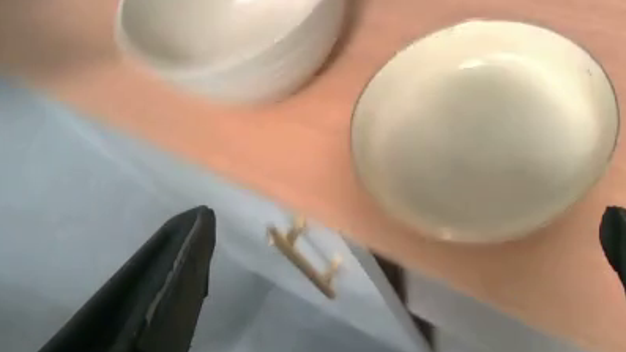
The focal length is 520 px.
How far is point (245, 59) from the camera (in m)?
0.287
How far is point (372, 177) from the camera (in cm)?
29.6
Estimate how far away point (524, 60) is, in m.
0.316
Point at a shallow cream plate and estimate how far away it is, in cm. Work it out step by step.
Position in the image: (486, 117)
Opposite edges: (352, 131), (617, 131)
Size in pixels = 617 - 352 = 265 px
Real size ≈ 14.8 cm
Depth = focal length * real size / size in pixels = 520 * 14.8 / 265 = 29.0 cm
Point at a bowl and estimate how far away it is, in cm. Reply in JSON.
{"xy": [229, 18], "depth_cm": 39.0}
